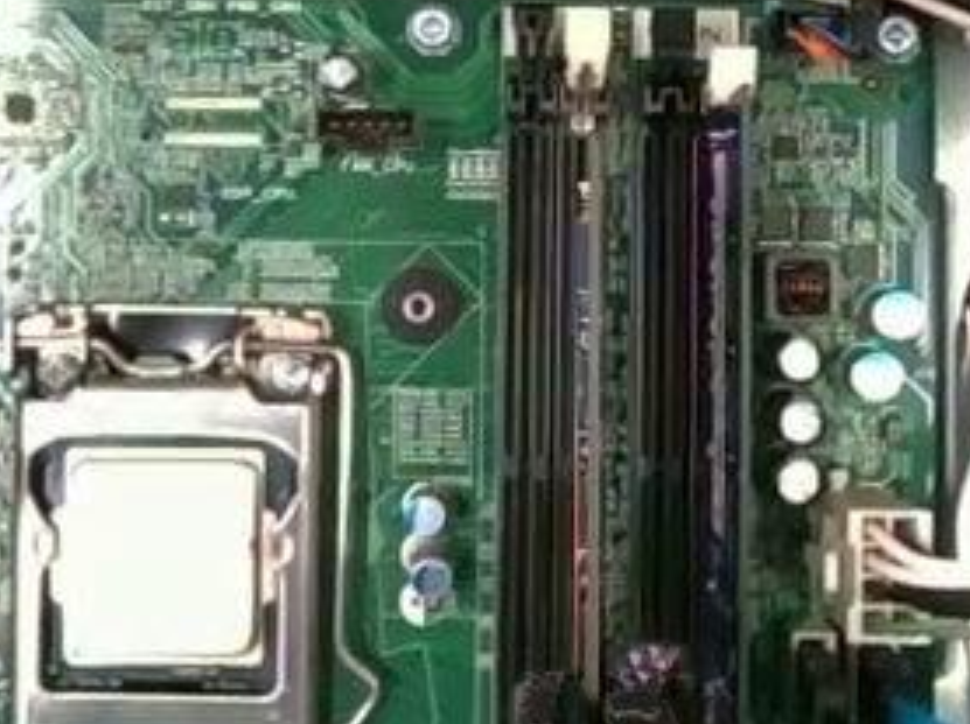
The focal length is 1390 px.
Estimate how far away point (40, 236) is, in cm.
21.7
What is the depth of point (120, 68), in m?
0.219
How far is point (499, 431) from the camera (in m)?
0.211
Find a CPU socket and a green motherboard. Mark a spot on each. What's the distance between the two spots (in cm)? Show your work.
CPU socket: at (183, 431), depth ≈ 21.1 cm
Green motherboard: at (19, 445), depth ≈ 21.2 cm
Offset in the image plane ≈ 2.5 cm
Depth offset = 21.2 − 21.1 = 0.1 cm
Total distance = √(offset in the image plane² + depth offset²) = √(2.5² + 0.1²) = 2.5 cm
